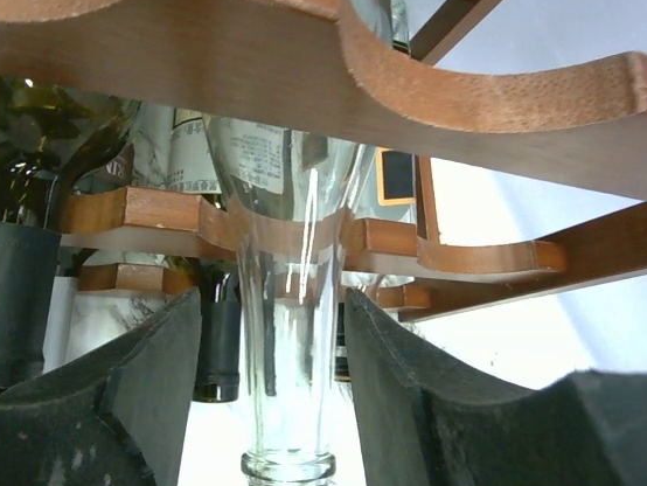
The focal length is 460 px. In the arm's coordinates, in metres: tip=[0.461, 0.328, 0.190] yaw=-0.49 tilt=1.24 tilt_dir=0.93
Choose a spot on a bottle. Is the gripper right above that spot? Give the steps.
Bottle: at (27, 134)
Spot straight below the gripper: (251, 311)
Error right in the image ≈ -0.080 m
Error up in the image ≈ 0.047 m
Image right, in the arm's axes = (cos(yaw), sin(yaw)) = (cos(-0.49), sin(-0.49)) = (0.882, -0.471)
Image up, in the arm's axes = (-sin(yaw), cos(yaw)) = (0.471, 0.882)
Move = error right × image right + error up × image up = -0.080 × (0.882, -0.471) + 0.047 × (0.471, 0.882) = (-0.048, 0.079) m
Goal = tip + move = (0.461, 0.328) + (-0.048, 0.079) = (0.413, 0.407) m
Distance to move = √((-0.048)² + 0.079²) = 0.092 m
Lined up (within 0.02 m)? 0.092 ≥ 0.02, so no
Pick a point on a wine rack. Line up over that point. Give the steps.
Wine rack: at (300, 37)
Spot straight below the gripper: (251, 311)
Error right in the image ≈ -0.027 m (as if seen from straight overhead; perspective puts the point's pixel right of the landing spot)
Error up in the image ≈ 0.024 m
Image right, in the arm's axes = (cos(yaw), sin(yaw)) = (cos(-0.49), sin(-0.49)) = (0.882, -0.471)
Image up, in the arm's axes = (-sin(yaw), cos(yaw)) = (0.471, 0.882)
Move = error right × image right + error up × image up = -0.027 × (0.882, -0.471) + 0.024 × (0.471, 0.882) = (-0.013, 0.034) m
Goal = tip + move = (0.461, 0.328) + (-0.013, 0.034) = (0.448, 0.362) m
Distance to move = √((-0.013)² + 0.034²) = 0.036 m
Lined up to begin with (within 0.02 m)? 0.036 ≥ 0.02, so no
